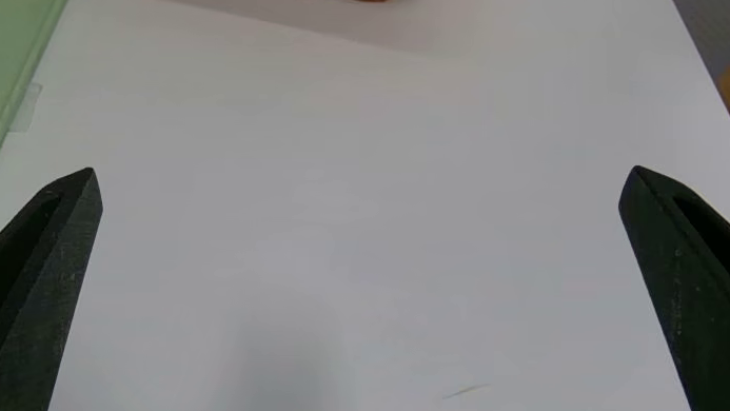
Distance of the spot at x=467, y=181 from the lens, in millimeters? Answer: Around 351 mm.
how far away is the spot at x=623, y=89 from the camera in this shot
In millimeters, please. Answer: I'd estimate 447 mm.
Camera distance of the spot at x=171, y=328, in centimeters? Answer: Around 24.8 cm.
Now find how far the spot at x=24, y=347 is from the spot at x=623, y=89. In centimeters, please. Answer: Best guess: 42.2 cm.
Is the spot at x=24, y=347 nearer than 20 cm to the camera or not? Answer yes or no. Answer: Yes.
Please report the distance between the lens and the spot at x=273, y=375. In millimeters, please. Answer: Approximately 249 mm.
